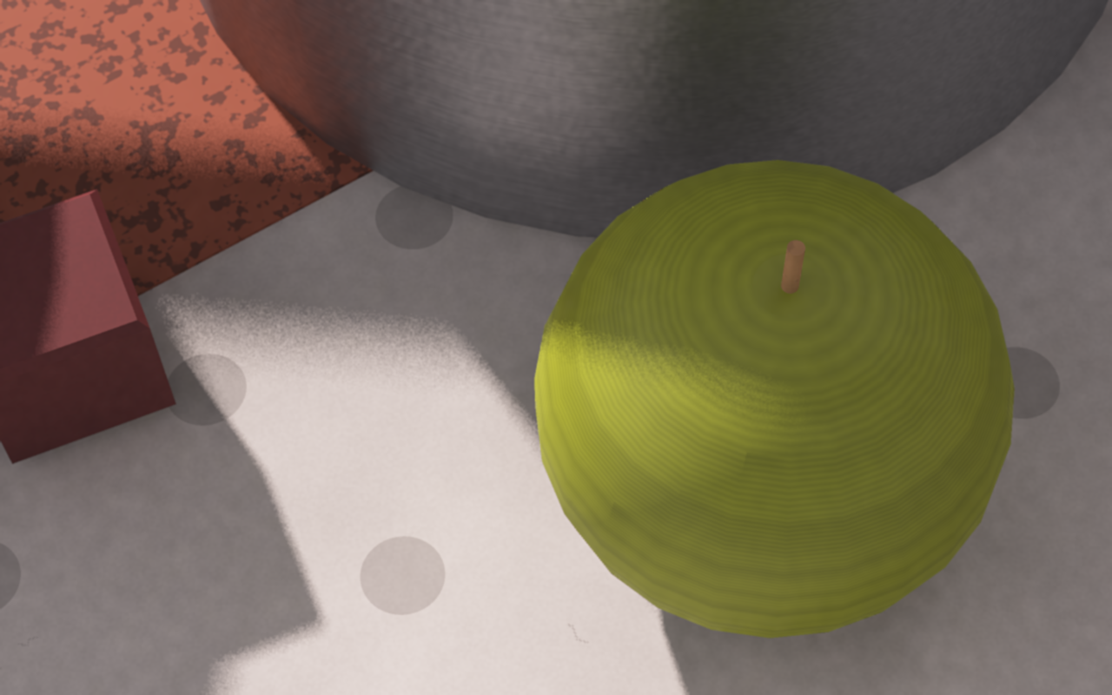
Pixel (565, 261) is how far from the camera?
A. 15 inches
B. 11 inches
A.
Could you check which is nearer to the camera, pixel (738, 401) or pixel (817, 77)?
A. pixel (817, 77)
B. pixel (738, 401)
B.
How far does the camera sit from pixel (775, 609)?
A. 13 inches
B. 7 inches
A.
Pixel (973, 284) is how far from the camera?
A. 13 inches
B. 7 inches
C. 2 inches
D. 3 inches
A.
More than 6 inches between the camera and pixel (634, 552)?
A. No
B. Yes
B.
